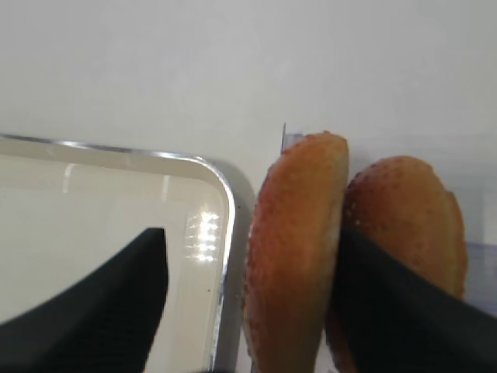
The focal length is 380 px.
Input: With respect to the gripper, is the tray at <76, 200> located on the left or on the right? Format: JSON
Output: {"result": "left"}
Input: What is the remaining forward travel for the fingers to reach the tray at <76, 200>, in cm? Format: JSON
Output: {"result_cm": 11.0}
